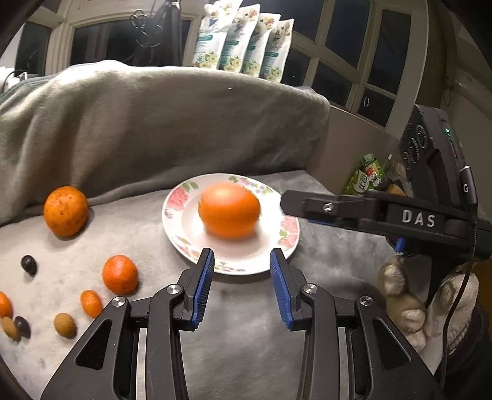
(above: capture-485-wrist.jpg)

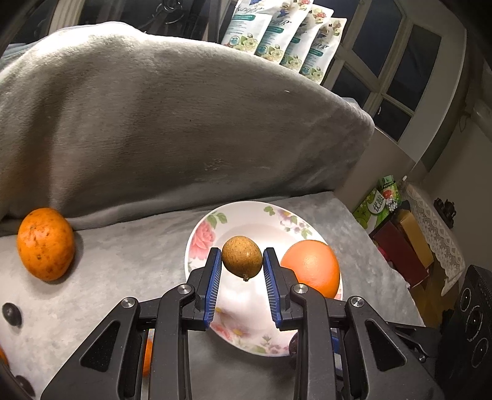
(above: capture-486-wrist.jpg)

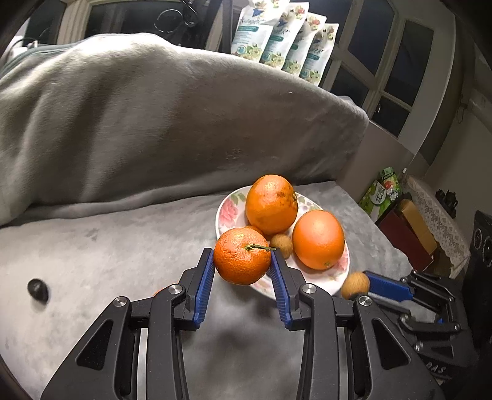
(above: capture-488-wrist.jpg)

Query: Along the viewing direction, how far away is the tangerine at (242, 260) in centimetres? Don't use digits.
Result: ten centimetres
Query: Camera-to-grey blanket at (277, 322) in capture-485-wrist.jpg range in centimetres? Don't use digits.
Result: sixteen centimetres
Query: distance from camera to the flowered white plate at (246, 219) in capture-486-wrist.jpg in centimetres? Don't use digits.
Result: twenty-three centimetres
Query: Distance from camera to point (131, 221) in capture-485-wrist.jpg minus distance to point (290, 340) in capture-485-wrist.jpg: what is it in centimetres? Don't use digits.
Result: eight centimetres
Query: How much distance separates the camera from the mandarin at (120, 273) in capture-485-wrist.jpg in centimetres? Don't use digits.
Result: fourteen centimetres
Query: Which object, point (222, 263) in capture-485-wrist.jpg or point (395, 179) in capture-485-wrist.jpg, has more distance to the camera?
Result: point (395, 179) in capture-485-wrist.jpg
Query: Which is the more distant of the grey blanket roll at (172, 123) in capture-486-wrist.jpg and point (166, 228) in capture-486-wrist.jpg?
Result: point (166, 228) in capture-486-wrist.jpg
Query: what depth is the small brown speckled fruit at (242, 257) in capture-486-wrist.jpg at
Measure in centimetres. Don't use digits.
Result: eleven centimetres
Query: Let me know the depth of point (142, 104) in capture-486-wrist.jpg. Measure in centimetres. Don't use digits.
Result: twelve centimetres
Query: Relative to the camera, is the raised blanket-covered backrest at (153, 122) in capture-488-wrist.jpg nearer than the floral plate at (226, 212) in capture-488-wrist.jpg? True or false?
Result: true
